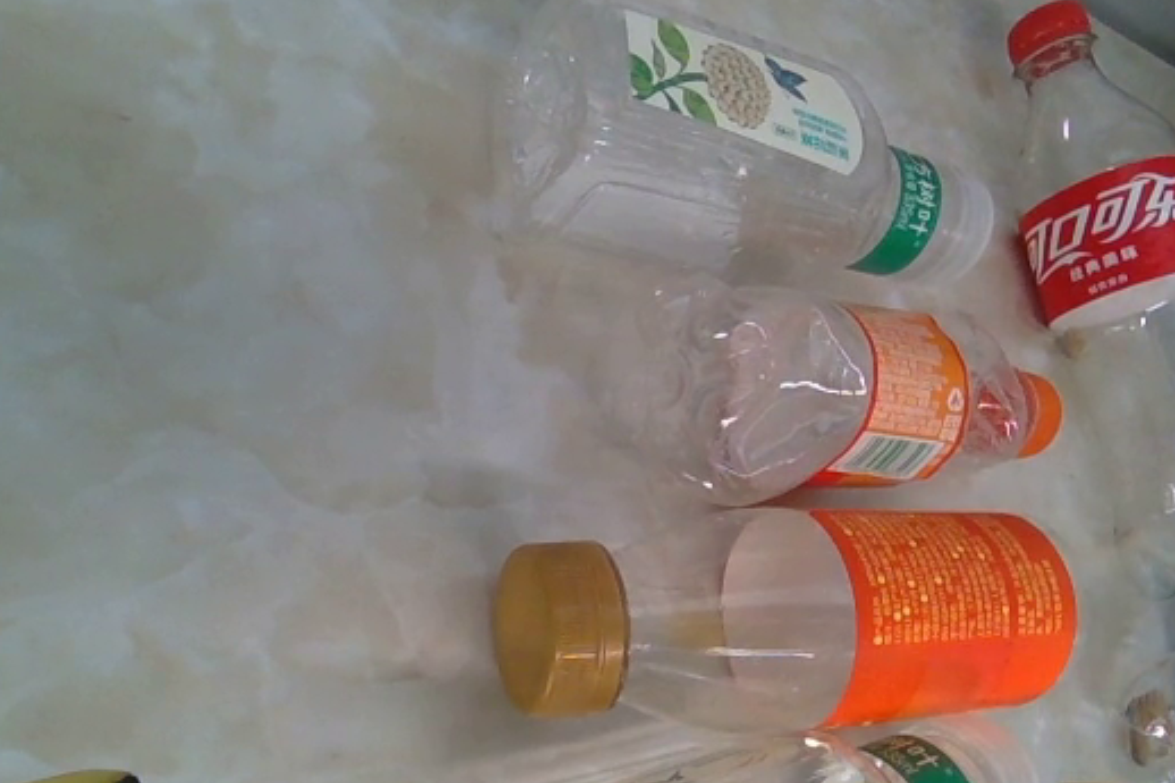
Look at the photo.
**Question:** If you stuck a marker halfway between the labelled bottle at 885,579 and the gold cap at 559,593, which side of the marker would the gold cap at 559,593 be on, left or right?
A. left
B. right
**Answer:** A

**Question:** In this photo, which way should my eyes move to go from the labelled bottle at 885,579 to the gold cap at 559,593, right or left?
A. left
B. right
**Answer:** A

